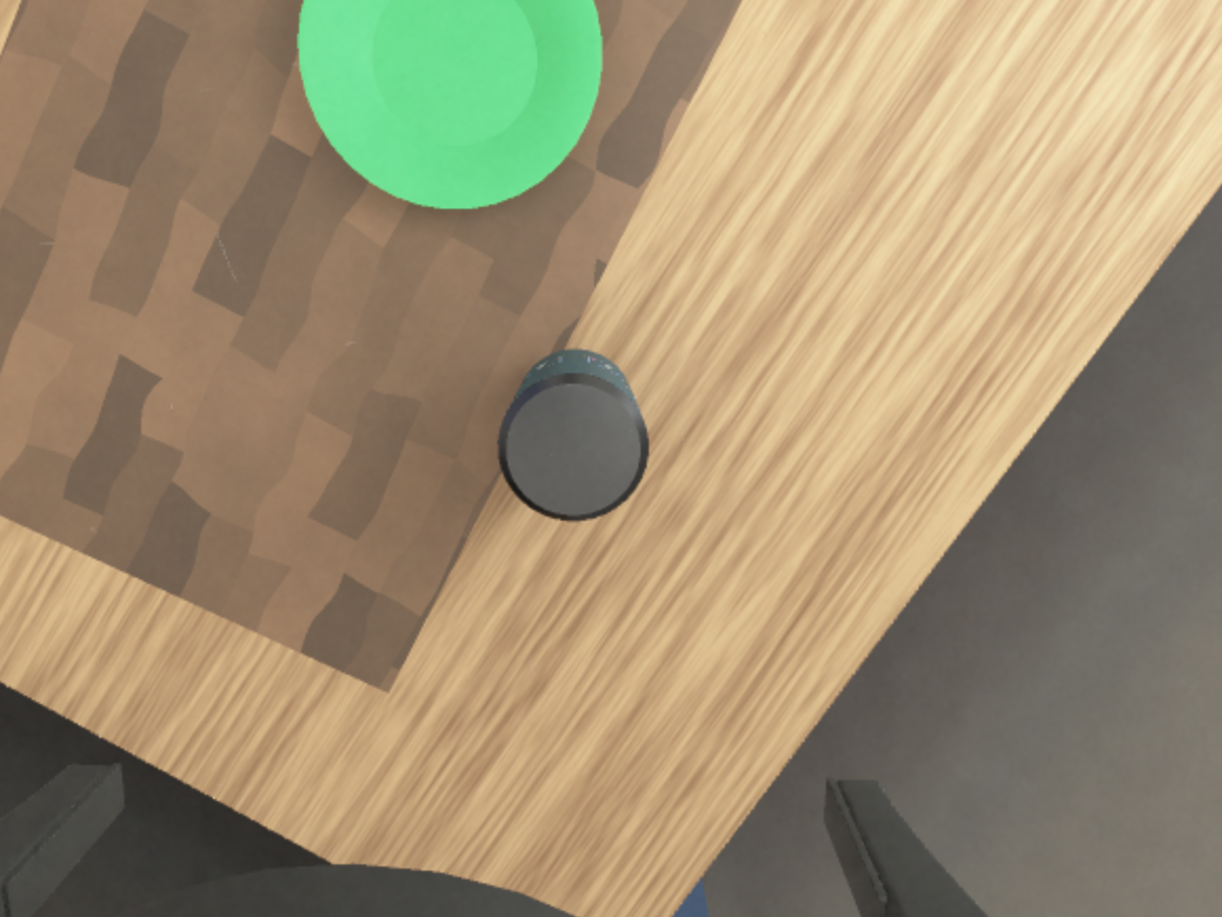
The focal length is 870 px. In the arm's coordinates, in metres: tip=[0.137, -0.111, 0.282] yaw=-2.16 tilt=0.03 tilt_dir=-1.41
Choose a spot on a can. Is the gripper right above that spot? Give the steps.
Can: at (574, 437)
Spot straight below the gripper: (545, 447)
Error right in the picture ~ 0.012 m
Error up in the picture ~ 0.005 m
Picture right, in the arm's axes = (cos(yaw), sin(yaw)) = (cos(-2.16), sin(-2.16)) = (-0.556, -0.831)
Picture up, in the arm's axes = (-sin(yaw), cos(yaw)) = (0.831, -0.556)
Move = error right * picture right + error up * picture up = 0.012 * (-0.556, -0.831) + 0.005 * (0.831, -0.556) = (-0.003, -0.013) m
Target = tip + move = (0.137, -0.111) + (-0.003, -0.013) = (0.134, -0.124) m
Length of the move = sqrt((-0.003)**2 + (-0.013)**2) = 0.013 m
Lined up (within 0.02 m)? 0.013 < 0.02, so yes
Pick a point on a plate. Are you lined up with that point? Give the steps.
Plate: at (449, 55)
Spot straight below the gripper: (545, 447)
Error right in the picture ~ -0.057 m
Error up in the picture ~ 0.184 m
Picture right, in the arm's axes = (cos(yaw), sin(yaw)) = (cos(-2.16), sin(-2.16)) = (-0.556, -0.831)
Picture up, in the arm's axes = (-sin(yaw), cos(yaw)) = (0.831, -0.556)
Move = error right * picture right + error up * picture up = -0.057 * (-0.556, -0.831) + 0.184 * (0.831, -0.556) = (0.185, -0.055) m
Target = tip + move = (0.137, -0.111) + (0.185, -0.055) = (0.322, -0.166) m
Length of the move = sqrt(0.185**2 + (-0.055)**2) = 0.193 m
Lined up (within 0.02 m)? 0.193 >= 0.02, so no
